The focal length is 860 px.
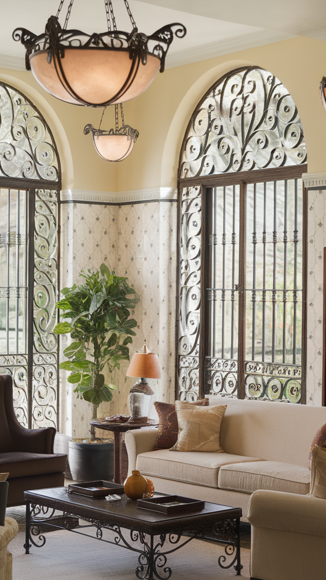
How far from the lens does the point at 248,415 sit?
691cm

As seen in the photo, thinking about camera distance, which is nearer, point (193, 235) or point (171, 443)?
point (171, 443)

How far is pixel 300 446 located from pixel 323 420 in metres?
0.29

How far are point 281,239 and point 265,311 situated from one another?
0.69 metres

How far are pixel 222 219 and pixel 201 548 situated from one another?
361 centimetres

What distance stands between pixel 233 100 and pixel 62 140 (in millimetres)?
1990

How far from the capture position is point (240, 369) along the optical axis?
832 centimetres

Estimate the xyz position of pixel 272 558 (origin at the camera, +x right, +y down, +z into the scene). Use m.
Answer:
(0.62, 1.52, 4.82)

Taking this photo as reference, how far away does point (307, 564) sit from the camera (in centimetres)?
468

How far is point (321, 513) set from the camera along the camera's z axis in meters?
4.61

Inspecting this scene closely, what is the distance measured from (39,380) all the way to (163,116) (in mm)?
3101

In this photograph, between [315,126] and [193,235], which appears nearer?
[315,126]

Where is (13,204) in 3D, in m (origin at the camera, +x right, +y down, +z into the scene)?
(-1.57, -0.90, 9.20)

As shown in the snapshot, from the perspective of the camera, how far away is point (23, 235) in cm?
925

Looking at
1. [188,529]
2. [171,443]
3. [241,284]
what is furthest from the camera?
[241,284]

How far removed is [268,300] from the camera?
8119 millimetres

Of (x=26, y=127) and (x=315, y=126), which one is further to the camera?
(x=26, y=127)

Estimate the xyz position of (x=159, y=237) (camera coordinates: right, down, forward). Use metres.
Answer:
(-0.03, -0.54, 9.09)

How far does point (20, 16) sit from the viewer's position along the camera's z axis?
7769 mm

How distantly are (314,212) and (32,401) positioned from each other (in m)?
3.74

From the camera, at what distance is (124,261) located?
958 centimetres

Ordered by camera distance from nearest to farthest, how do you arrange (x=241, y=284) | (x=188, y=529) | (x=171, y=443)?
(x=188, y=529) → (x=171, y=443) → (x=241, y=284)

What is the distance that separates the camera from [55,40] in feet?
13.5
